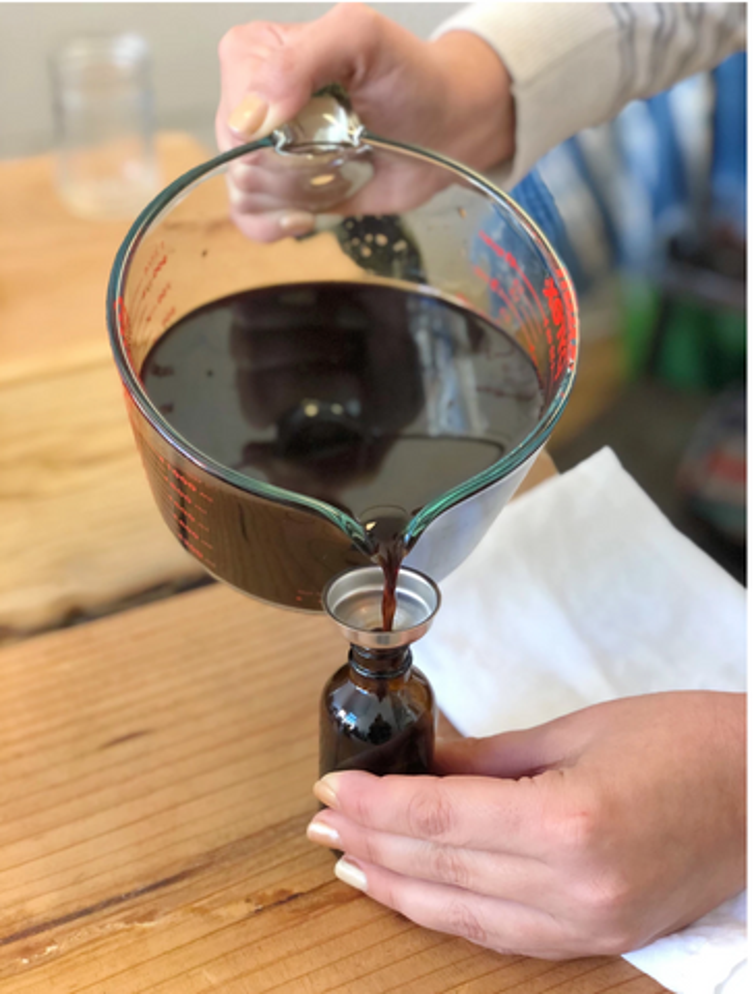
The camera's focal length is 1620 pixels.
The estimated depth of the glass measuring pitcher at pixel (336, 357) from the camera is 22.4 in.
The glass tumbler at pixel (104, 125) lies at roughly 36.3 in from the camera.
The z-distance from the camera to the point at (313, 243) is 23.2 in.
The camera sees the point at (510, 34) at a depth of 26.9 in.
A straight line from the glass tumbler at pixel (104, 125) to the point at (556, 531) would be 17.2 in long.
